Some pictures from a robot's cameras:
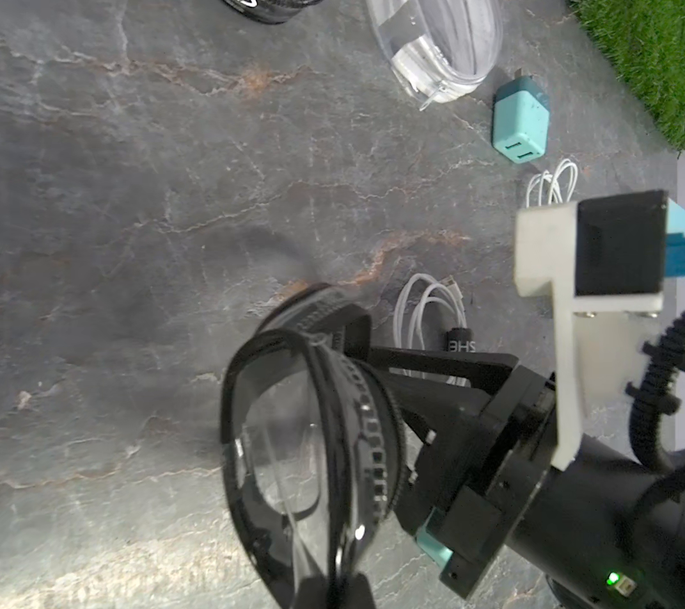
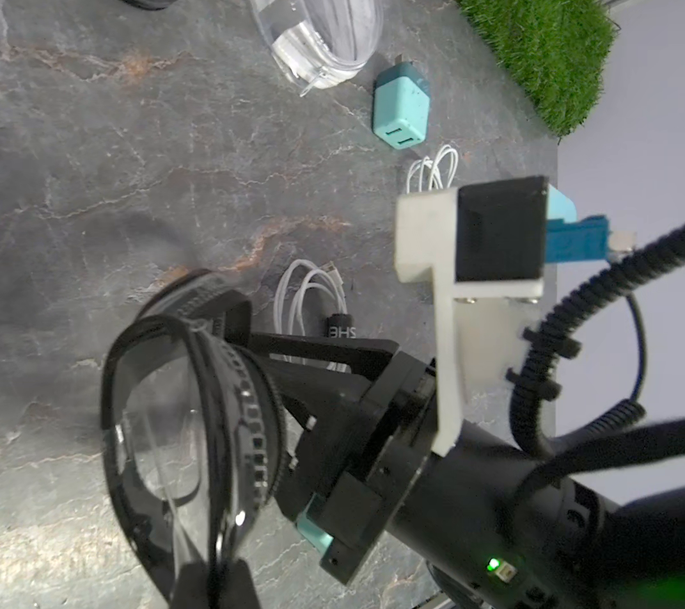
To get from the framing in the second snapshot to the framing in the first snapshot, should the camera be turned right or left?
left
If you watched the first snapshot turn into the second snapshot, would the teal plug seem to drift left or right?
left
